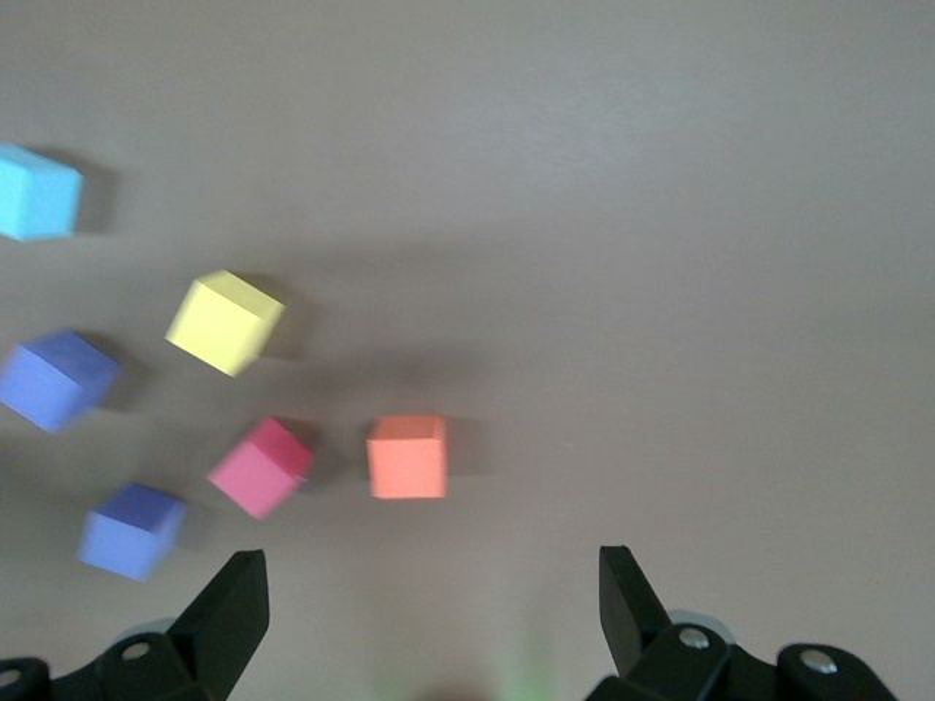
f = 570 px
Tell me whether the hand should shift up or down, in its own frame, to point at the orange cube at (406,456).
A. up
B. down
B.
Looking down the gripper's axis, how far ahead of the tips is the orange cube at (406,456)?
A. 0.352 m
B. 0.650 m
A.
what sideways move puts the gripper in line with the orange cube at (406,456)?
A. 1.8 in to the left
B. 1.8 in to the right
A.
